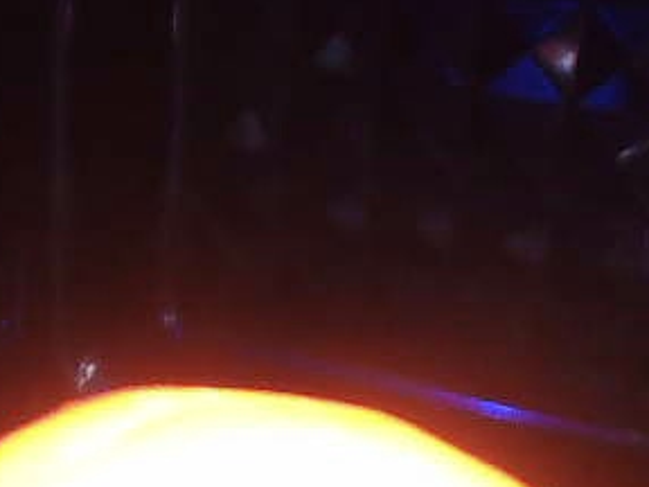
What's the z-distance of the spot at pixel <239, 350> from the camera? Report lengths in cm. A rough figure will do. about 33 cm
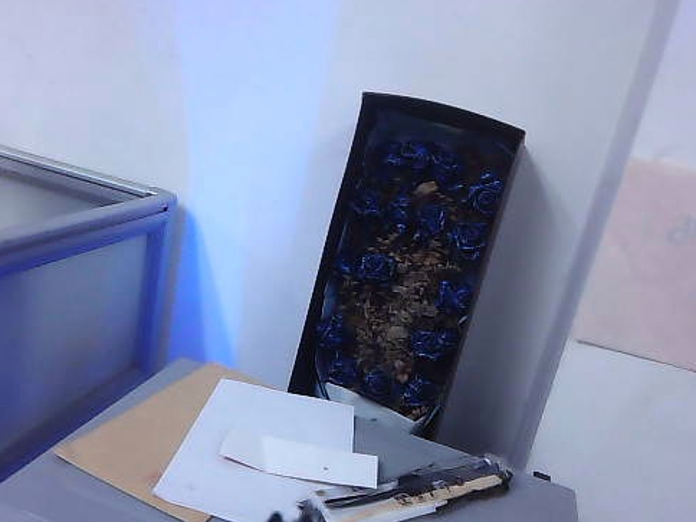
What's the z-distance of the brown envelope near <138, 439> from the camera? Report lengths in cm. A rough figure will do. about 57 cm
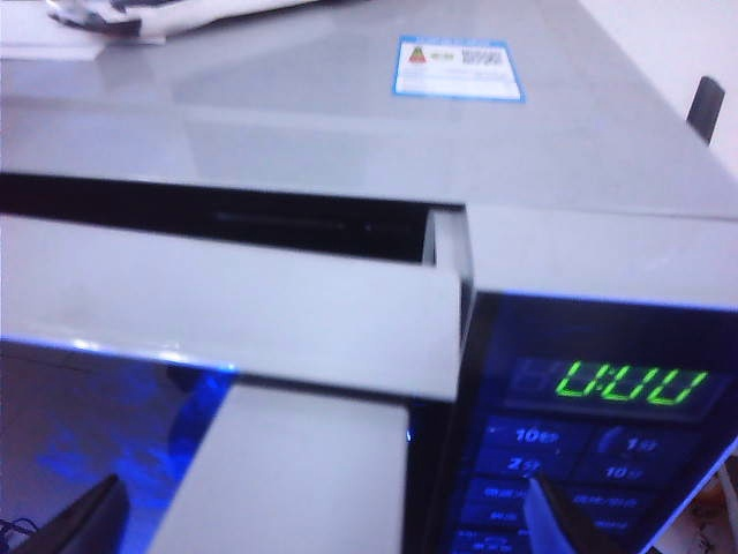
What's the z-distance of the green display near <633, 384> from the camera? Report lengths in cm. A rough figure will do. about 12 cm
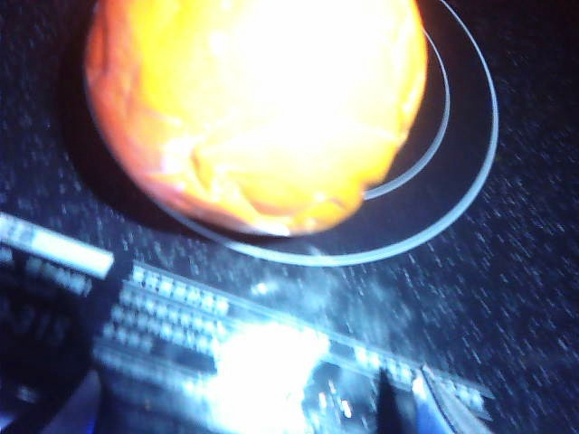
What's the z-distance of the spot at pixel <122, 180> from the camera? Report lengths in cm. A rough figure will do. about 11 cm
